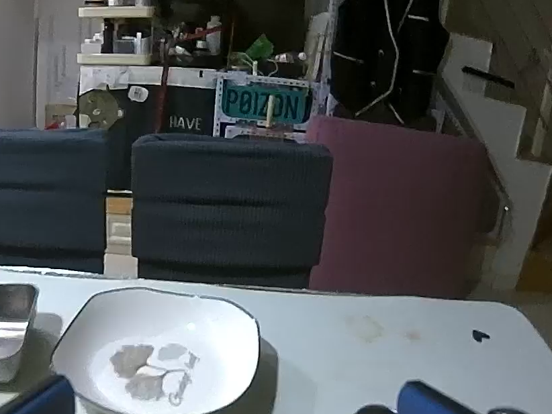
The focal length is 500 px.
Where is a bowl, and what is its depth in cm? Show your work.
Location: (146, 355)
Opposite edges: (58, 343), (255, 371)
Span in pixels = √((255 − 58)² + (371 − 343)²) = 199 px
Physical span ≈ 19.3 cm
Distance from the camera = focal length × physical span ÷ span in pixels = 500 × 19.3 ÷ 199 = 48.5 cm
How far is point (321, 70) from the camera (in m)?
1.88
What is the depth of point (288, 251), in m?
1.01
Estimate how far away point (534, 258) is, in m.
2.30
